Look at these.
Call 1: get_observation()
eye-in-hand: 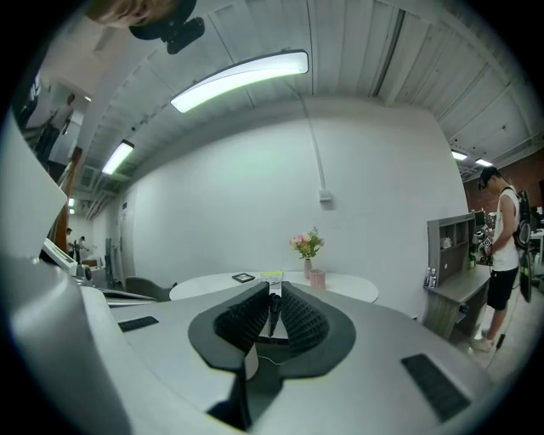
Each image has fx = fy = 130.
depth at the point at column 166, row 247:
139.1 centimetres
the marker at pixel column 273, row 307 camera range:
10.2 centimetres
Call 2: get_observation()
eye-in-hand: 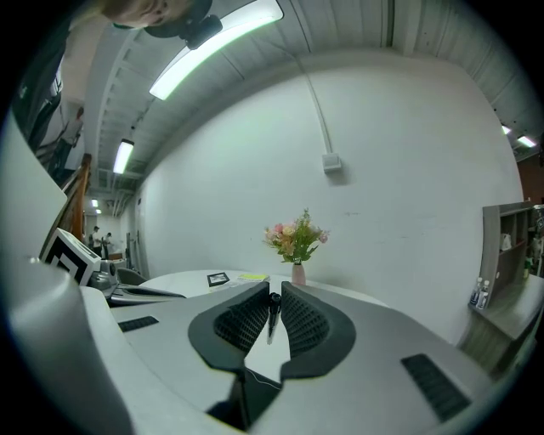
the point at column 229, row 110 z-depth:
99.9 centimetres
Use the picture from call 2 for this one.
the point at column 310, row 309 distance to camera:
6.5 centimetres
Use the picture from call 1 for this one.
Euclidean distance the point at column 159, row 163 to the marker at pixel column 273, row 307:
268.1 centimetres
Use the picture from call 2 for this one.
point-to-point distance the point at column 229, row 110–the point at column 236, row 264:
140.0 centimetres
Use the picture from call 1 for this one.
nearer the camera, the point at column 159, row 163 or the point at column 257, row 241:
the point at column 257, row 241
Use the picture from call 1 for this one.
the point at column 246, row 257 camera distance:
112.6 centimetres
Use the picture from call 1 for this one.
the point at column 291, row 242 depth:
81.9 centimetres
